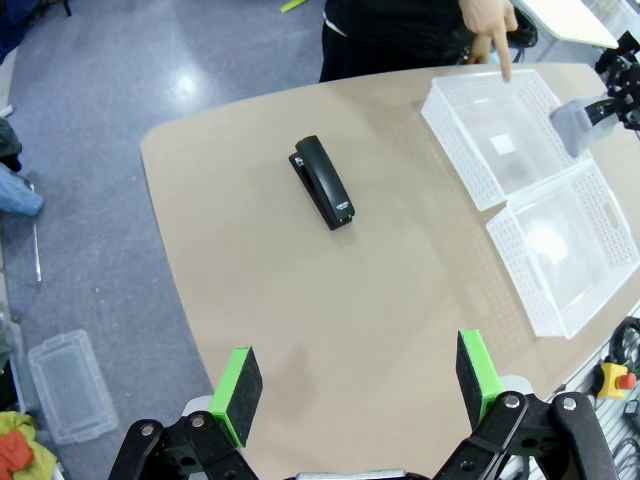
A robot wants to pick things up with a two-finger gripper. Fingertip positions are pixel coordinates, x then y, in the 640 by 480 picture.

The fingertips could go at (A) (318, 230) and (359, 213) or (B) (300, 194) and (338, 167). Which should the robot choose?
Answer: B

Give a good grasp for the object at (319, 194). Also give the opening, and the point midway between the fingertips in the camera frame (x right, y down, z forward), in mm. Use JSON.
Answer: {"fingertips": [[296, 187], [342, 173]], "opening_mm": 65, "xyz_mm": [-2, -84, 460]}

